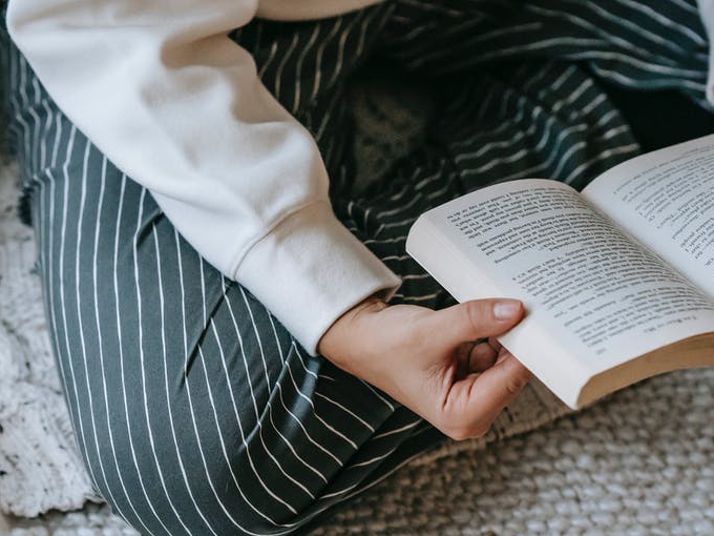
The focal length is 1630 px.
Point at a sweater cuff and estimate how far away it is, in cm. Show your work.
Pixel: (312, 273)
Edge pixels: (235, 269), (400, 281)
Span in the image = √((400 - 235)² + (281 - 269)²) = 165 px
Real span ≈ 8.5 cm
Distance from the camera = focal length × real span / span in the image = 1630 × 8.5 / 165 = 84.0 cm
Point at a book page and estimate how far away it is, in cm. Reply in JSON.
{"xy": [561, 273], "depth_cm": 77.1}
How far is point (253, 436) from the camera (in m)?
0.869
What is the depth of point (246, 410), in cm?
87.0
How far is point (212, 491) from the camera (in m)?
0.879
